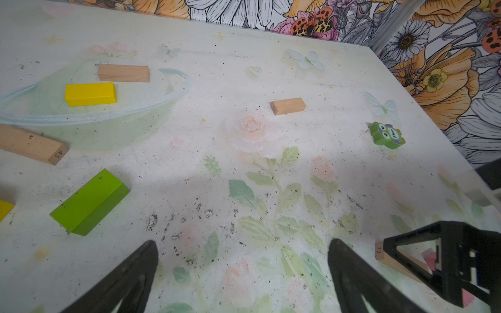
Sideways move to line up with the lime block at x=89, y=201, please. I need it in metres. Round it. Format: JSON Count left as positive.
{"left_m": 0.16}

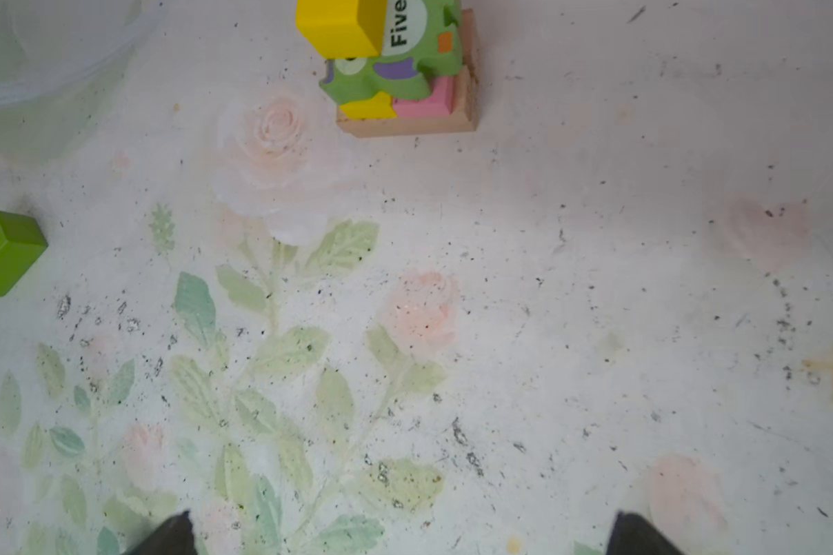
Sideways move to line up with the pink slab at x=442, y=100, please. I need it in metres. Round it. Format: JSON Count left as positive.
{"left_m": -0.02}

